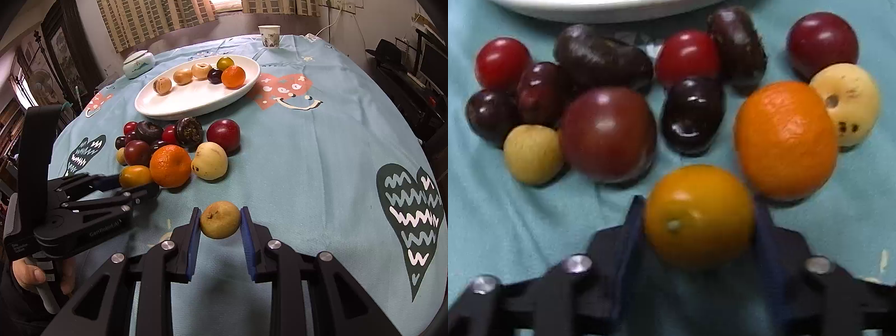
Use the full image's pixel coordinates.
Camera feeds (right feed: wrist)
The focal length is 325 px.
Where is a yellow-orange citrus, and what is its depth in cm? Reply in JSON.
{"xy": [700, 216], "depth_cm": 9.3}
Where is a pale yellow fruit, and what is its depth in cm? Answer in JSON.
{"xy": [847, 103], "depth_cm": 13.0}
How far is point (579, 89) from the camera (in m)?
0.133
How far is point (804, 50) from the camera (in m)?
0.156
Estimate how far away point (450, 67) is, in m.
0.162
